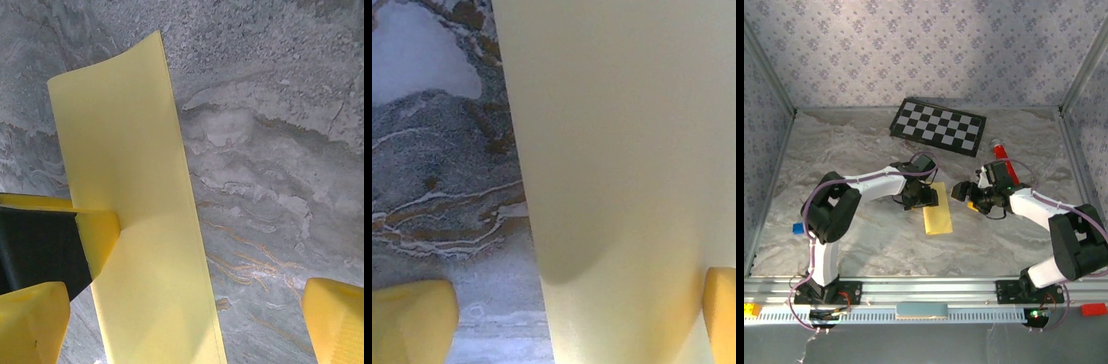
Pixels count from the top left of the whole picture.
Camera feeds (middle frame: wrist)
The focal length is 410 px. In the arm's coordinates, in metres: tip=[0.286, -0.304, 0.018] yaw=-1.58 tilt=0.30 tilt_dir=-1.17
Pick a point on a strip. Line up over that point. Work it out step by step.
Strip: pixel (687, 95)
Where the gripper would land: (569, 286)
Offset right in the picture ≈ 0.025 m
Offset up in the picture ≈ 0.044 m
Picture right, in the arm's axes = (cos(yaw), sin(yaw)) = (cos(-1.58), sin(-1.58)) = (-0.009, -1.000)
Picture up, in the arm's axes = (-sin(yaw), cos(yaw)) = (1.000, -0.009)
Move = offset right × picture right + offset up × picture up = 0.025 × (-0.009, -1.000) + 0.044 × (1.000, -0.009) = (0.044, -0.025) m
Goal = tip + move = (0.286, -0.304) + (0.044, -0.025) = (0.330, -0.329) m
Distance to move = √(0.044² + (-0.025)²) = 0.051 m
Already lined up (within 0.02 m)? 0.051 ≥ 0.02, so no
